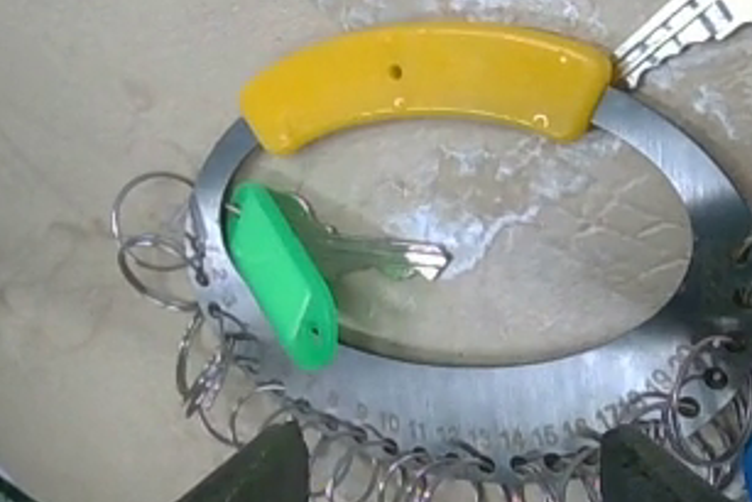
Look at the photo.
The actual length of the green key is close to 4.5 cm.
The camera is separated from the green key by 20.7 cm.
